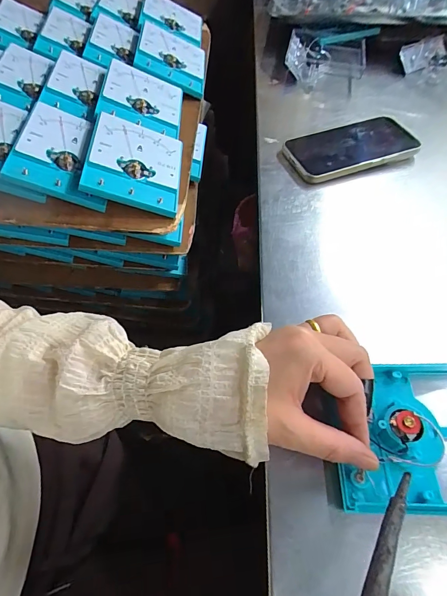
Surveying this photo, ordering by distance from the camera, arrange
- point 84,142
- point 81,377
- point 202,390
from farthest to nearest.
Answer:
point 84,142 → point 81,377 → point 202,390

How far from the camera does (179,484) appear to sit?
15.83 inches

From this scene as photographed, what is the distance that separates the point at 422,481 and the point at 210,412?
0.147m

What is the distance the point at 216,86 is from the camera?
2.253ft

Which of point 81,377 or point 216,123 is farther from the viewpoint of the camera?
point 216,123

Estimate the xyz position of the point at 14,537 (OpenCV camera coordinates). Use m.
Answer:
(-0.186, 0.213, 0.304)

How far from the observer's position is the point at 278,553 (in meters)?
0.208

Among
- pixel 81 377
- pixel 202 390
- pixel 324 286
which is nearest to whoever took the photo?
pixel 202 390

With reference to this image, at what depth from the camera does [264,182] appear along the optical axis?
39.1 centimetres

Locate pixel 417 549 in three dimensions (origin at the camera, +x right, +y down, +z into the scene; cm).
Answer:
(11.9, 15.3, 20.8)

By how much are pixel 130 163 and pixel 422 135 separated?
53.7 centimetres

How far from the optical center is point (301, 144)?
414 millimetres

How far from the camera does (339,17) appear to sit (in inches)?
21.79

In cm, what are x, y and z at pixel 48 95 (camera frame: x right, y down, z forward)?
(-19.9, -23.0, 38.7)

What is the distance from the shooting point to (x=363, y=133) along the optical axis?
414 millimetres

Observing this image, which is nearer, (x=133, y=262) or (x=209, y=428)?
(x=209, y=428)

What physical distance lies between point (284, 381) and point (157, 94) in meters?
0.406

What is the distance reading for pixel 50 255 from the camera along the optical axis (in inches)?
16.36

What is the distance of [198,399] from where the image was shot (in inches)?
7.92

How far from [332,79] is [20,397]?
0.569 meters

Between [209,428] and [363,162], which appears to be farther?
[363,162]

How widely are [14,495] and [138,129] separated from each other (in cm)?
39.8

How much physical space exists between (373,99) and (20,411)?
0.591 metres
